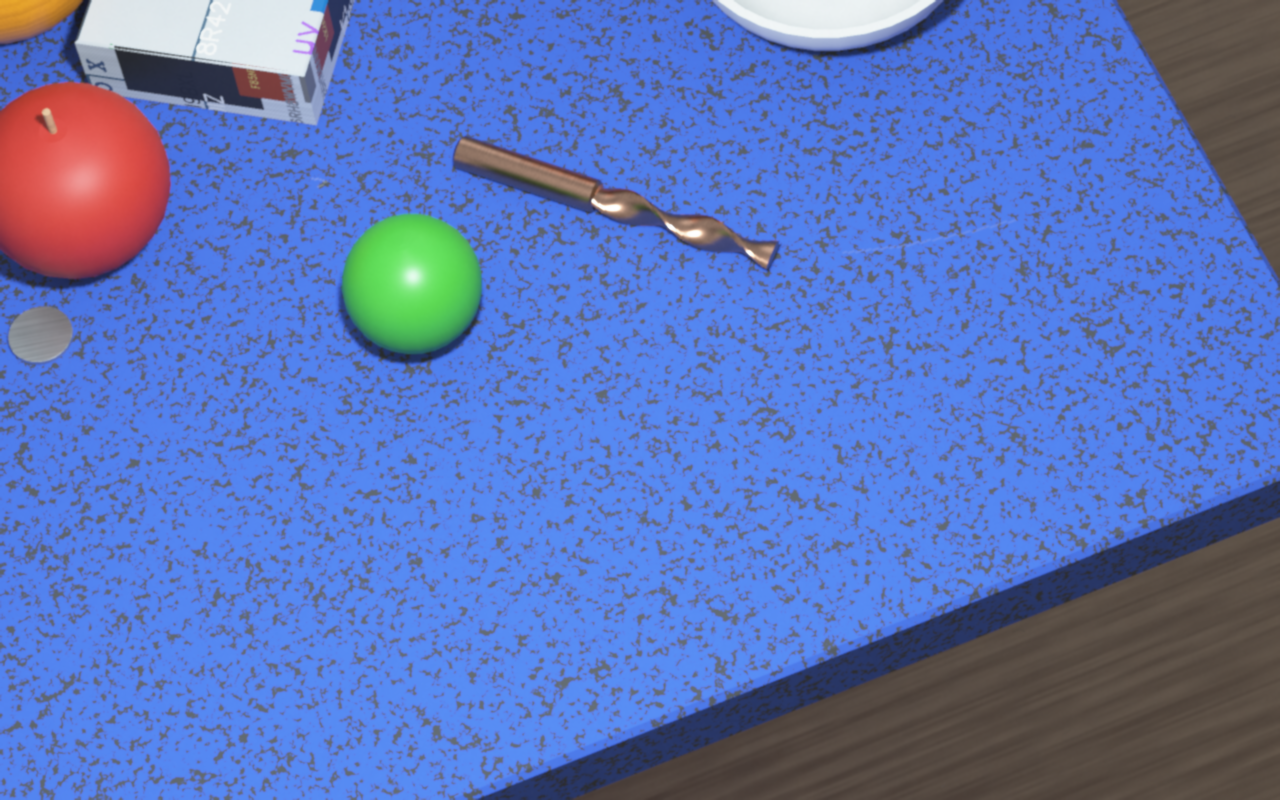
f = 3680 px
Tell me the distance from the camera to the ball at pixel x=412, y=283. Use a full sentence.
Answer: The scene depth at the ball at pixel x=412, y=283 is 1101 mm.
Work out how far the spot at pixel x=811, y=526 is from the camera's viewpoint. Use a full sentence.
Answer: Measured from the camera, the spot at pixel x=811, y=526 is 1097 mm away.
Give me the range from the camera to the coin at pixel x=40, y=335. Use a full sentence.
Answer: By my estimate, the coin at pixel x=40, y=335 is 1145 mm from the camera.
